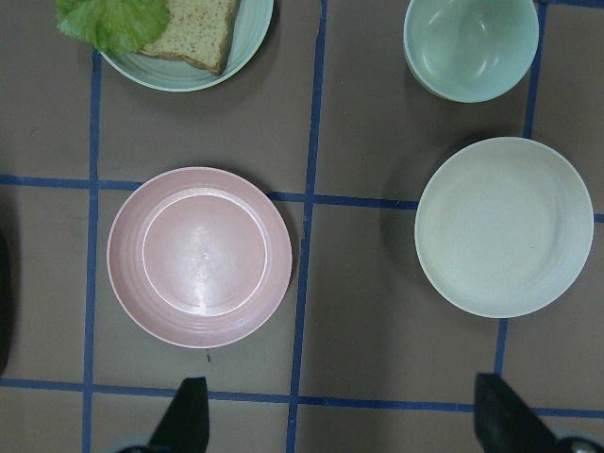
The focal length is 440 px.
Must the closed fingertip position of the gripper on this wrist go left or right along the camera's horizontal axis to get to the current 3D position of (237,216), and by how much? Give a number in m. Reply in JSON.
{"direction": "left", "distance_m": 0.089}

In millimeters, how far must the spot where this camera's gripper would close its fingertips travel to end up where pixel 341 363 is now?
377

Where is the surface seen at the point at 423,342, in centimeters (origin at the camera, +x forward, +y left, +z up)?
(52.1, -14.1, -13.5)

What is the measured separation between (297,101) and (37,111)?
29.1 centimetres

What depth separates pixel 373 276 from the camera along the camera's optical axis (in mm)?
513

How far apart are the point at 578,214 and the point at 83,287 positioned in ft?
1.868

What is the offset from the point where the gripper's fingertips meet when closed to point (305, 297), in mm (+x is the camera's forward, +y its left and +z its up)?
(354, 11, -24)

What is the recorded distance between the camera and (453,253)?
19.84 inches

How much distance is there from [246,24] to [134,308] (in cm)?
34.2

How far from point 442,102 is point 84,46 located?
0.403 metres

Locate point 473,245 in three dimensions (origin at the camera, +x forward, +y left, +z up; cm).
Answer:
(50.5, -19.5, -2.0)

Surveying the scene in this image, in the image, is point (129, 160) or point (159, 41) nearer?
point (159, 41)

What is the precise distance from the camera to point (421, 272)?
513 millimetres

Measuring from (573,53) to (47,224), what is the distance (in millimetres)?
628

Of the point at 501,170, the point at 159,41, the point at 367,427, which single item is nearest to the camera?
the point at 159,41

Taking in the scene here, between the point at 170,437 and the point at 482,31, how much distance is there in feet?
1.669

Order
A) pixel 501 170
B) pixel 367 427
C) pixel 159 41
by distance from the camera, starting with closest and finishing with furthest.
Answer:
1. pixel 159 41
2. pixel 501 170
3. pixel 367 427

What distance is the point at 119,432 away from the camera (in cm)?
52.3

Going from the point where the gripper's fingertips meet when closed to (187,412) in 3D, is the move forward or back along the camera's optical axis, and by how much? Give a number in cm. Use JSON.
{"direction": "back", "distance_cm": 3.6}

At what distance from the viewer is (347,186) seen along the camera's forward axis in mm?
503

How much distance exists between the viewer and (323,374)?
1.714 feet

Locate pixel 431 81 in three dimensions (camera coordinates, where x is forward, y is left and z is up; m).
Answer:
(0.468, -0.136, 0.157)

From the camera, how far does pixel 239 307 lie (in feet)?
1.671

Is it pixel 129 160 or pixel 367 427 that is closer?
pixel 129 160

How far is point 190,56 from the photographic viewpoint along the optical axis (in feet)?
1.512

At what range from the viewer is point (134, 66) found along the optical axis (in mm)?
473
